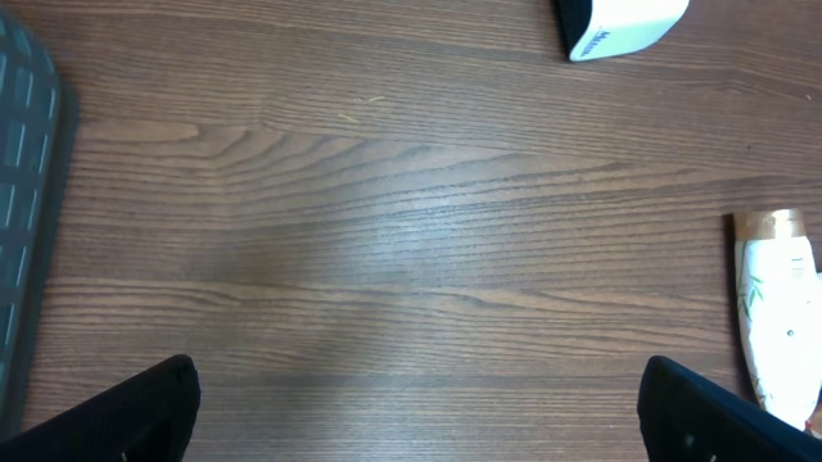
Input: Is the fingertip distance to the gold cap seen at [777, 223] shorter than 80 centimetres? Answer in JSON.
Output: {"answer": true}
